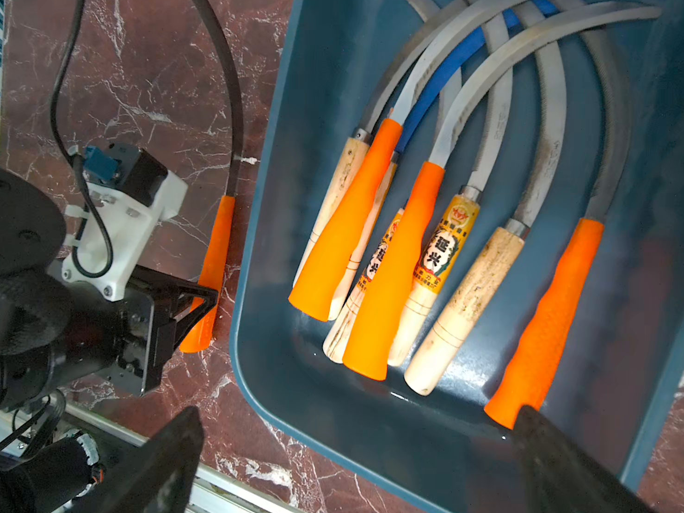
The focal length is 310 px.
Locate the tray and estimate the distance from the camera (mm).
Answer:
(265, 241), 233 mm

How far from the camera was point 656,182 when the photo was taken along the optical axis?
0.18 metres

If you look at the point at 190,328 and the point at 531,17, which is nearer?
the point at 531,17

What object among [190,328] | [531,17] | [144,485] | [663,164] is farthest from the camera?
[190,328]

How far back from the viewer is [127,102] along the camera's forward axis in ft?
1.18

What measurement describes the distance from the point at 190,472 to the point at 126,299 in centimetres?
15.8

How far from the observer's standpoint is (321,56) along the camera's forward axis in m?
0.23

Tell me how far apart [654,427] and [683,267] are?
74 mm

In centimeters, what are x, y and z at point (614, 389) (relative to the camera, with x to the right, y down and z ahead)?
(15.6, 7.1, 17.5)

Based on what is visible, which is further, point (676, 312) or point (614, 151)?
point (614, 151)

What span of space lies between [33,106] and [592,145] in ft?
2.04

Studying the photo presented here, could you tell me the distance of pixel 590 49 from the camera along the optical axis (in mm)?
198

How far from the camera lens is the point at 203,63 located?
0.32 meters

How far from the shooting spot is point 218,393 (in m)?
0.34

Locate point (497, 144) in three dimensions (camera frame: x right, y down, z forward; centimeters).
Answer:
(10.9, -7.4, 21.1)

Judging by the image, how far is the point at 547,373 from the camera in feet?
0.69

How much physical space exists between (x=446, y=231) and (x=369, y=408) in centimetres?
14.3

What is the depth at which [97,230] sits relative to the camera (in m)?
0.21
